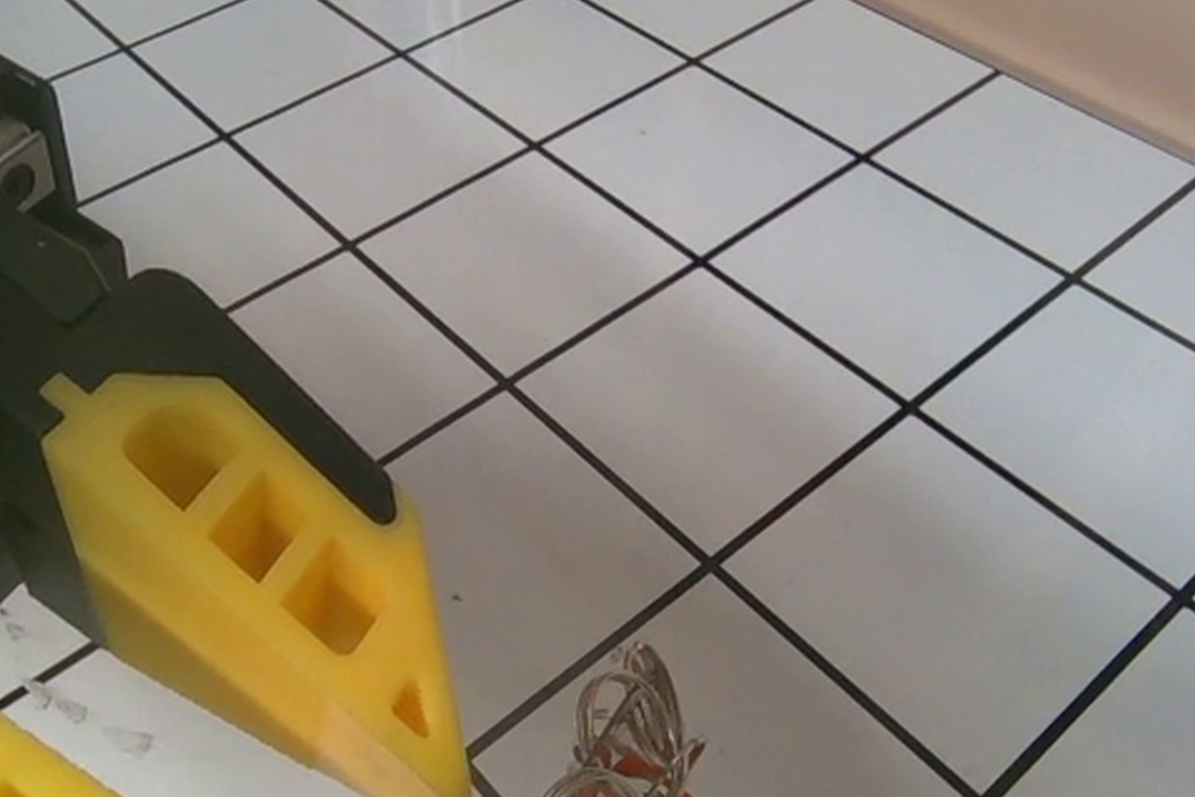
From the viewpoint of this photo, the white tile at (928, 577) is 30 cm away.
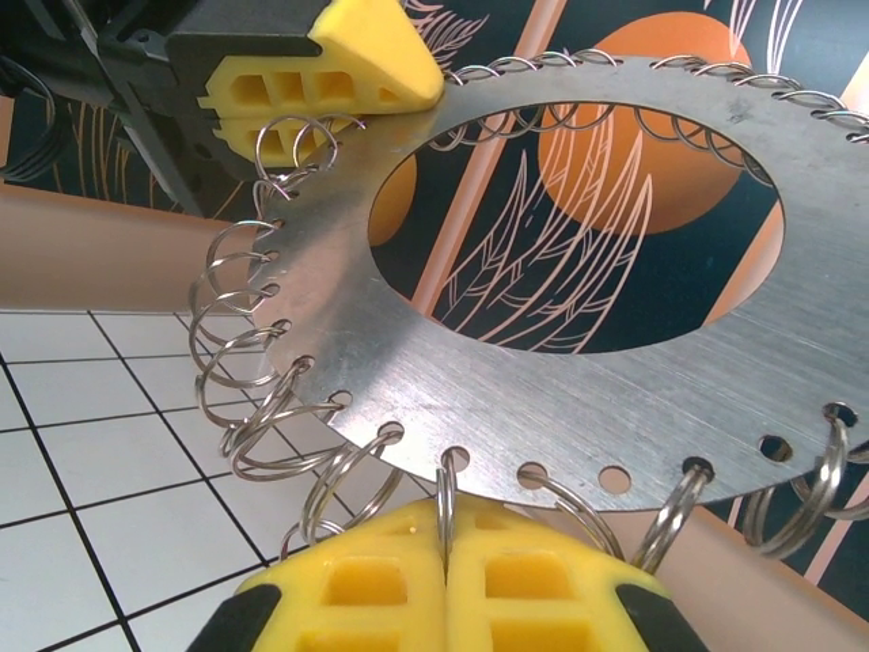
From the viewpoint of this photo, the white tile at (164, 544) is 38 cm away.
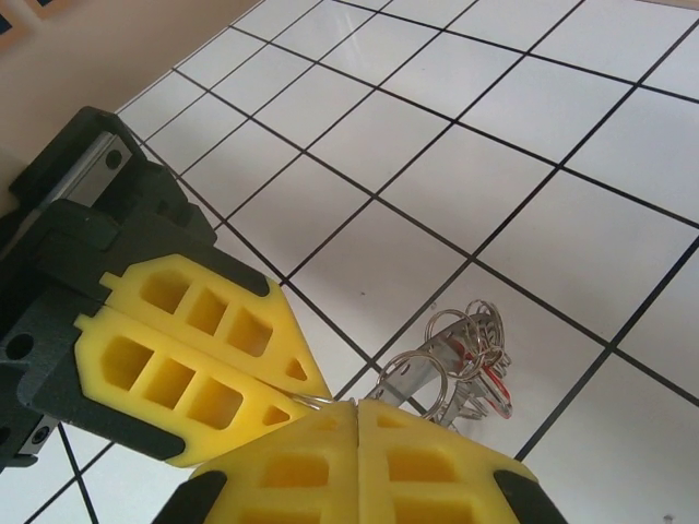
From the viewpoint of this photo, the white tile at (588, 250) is 28 cm away.
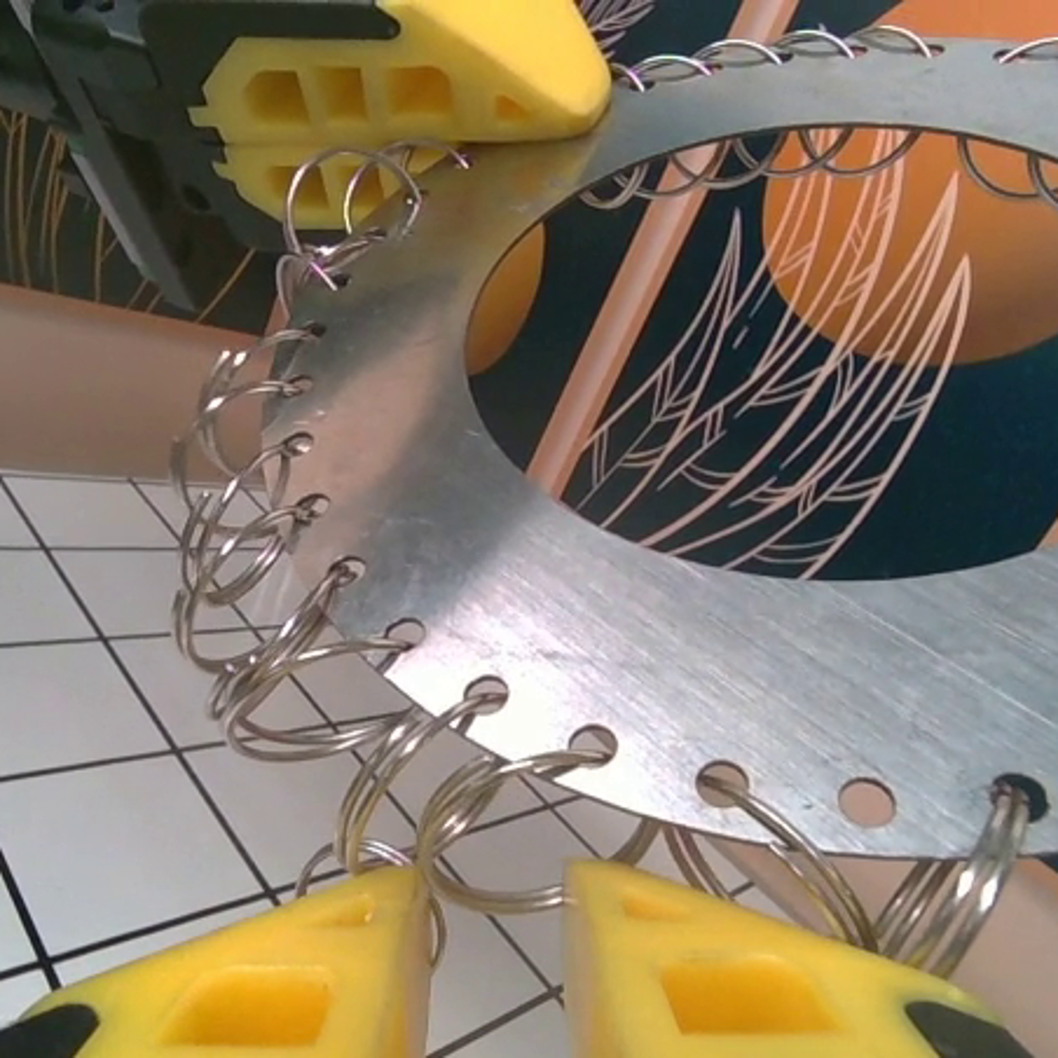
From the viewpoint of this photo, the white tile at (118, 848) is 41 cm away.
